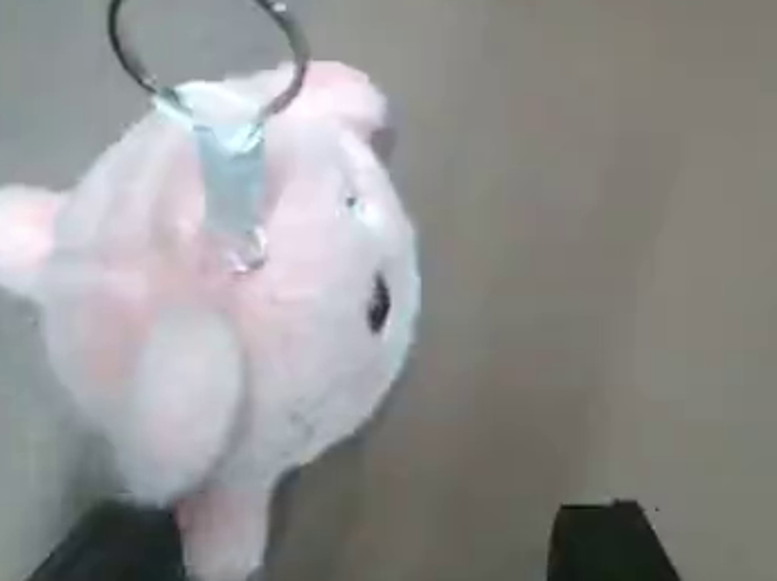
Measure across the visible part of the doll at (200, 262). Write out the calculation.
Physical size: about 8.7 cm
Edge pixels: (82, 422), (346, 65)
Apparent size = sqrt((346 - 82)^2 + (422 - 65)^2) = 444 px
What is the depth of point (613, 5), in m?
0.244
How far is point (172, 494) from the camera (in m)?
0.141
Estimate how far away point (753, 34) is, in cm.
25.1
